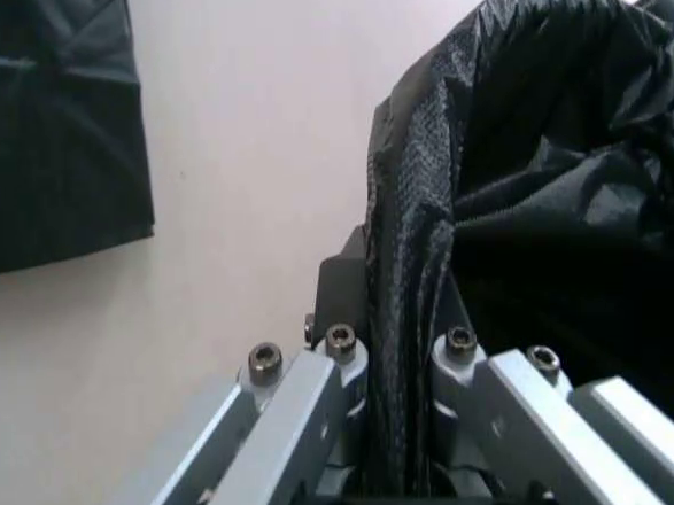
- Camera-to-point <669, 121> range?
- 154 mm
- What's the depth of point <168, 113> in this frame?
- 426 mm
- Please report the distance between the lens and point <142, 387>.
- 433 mm
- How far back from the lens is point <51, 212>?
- 319 mm
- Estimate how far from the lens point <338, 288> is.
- 111 mm
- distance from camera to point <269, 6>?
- 532 mm
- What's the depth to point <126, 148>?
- 364 mm
